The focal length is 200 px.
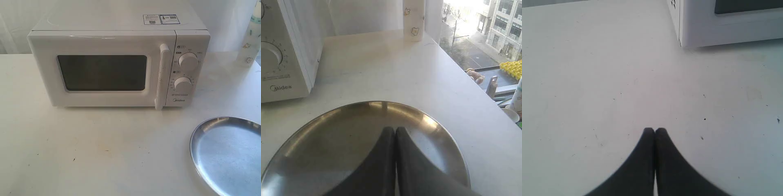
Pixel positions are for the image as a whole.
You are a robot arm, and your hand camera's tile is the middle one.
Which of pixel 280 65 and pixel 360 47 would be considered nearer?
pixel 280 65

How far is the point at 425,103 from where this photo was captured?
0.40 metres

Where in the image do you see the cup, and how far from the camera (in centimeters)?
[414,18], 61.4 centimeters

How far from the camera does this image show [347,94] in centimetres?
42.4

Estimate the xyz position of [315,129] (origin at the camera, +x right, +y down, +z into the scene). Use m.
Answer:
(-0.120, 0.064, 0.319)

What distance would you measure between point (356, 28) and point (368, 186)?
29.74 inches

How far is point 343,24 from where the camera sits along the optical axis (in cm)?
74.4

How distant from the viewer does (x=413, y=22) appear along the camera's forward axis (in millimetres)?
621

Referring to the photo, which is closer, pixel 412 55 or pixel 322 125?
pixel 322 125

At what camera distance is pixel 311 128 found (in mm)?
318

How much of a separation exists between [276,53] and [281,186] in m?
0.21

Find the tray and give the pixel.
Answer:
[342, 135]

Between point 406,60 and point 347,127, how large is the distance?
0.29m

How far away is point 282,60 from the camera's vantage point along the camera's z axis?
34.8 centimetres

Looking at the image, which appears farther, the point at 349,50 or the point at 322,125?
the point at 349,50

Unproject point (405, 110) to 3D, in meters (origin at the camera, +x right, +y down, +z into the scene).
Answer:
(0.024, 0.035, 0.332)

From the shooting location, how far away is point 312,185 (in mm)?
259

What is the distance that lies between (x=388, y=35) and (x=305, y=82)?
40.2 cm

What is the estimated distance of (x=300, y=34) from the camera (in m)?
0.40
